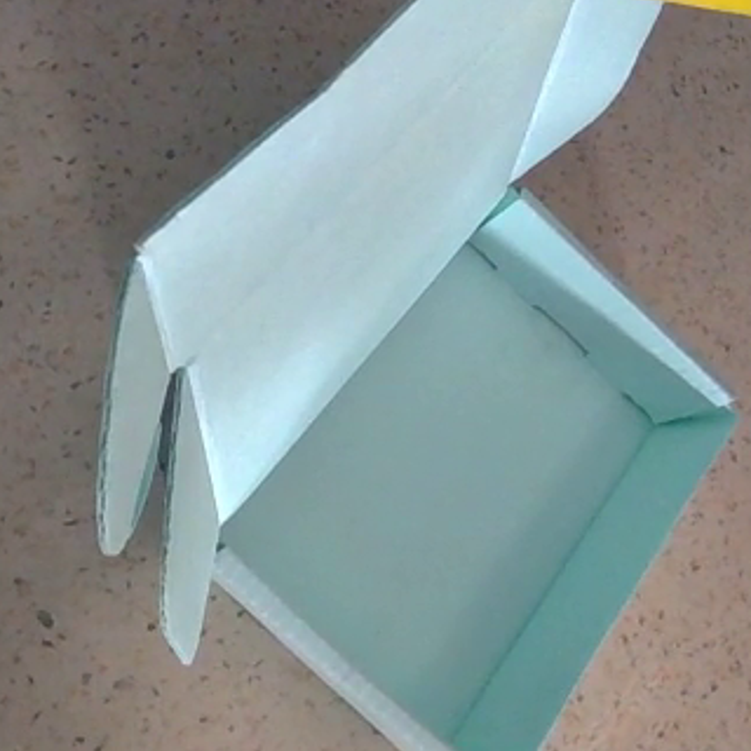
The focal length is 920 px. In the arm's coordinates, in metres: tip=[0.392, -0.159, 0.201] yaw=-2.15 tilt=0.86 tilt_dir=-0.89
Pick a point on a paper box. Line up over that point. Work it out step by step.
Paper box: at (432, 444)
Where the gripper would land: (132, 614)
Offset right in the image ≈ 0.095 m
Offset up in the image ≈ 0.054 m
Image right, in the arm's axes = (cos(yaw), sin(yaw)) = (cos(-2.15), sin(-2.15)) = (-0.547, -0.837)
Image up, in the arm's axes = (-sin(yaw), cos(yaw)) = (0.837, -0.547)
Move = offset right · image right + offset up · image up = 0.095 · (-0.547, -0.837) + 0.054 · (0.837, -0.547) = (-0.007, -0.109) m
Target = tip + move = (0.392, -0.159) + (-0.007, -0.109) = (0.385, -0.268) m
Length of the move = √((-0.007)² + (-0.109)²) = 0.109 m
Already lined up (within 0.02 m)? 0.109 ≥ 0.02, so no
